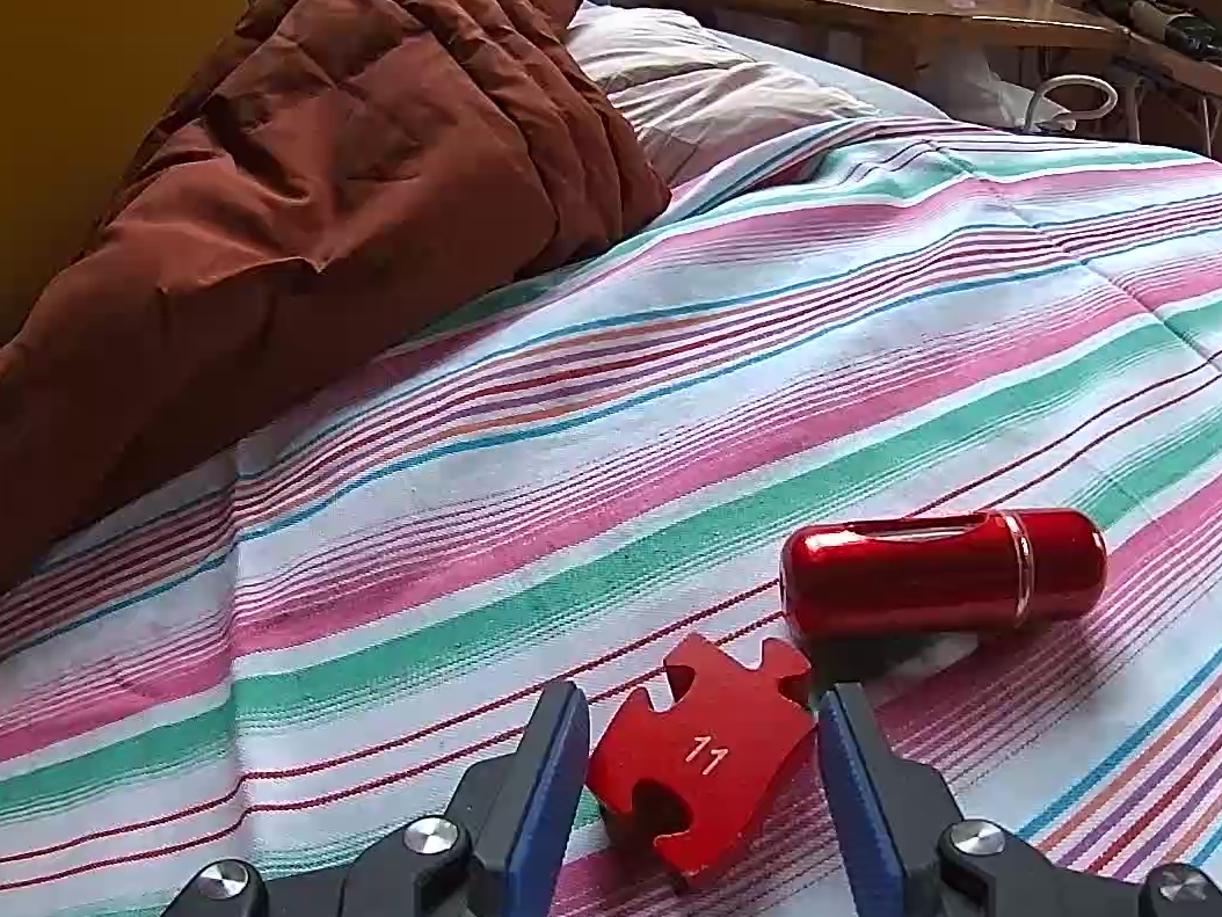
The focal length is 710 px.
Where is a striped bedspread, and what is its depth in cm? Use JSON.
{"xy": [602, 455], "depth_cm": 18.8}
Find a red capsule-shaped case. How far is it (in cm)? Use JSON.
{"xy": [938, 570], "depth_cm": 13.9}
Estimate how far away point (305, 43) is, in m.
0.238
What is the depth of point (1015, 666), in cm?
14.5
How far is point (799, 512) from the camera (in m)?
0.175
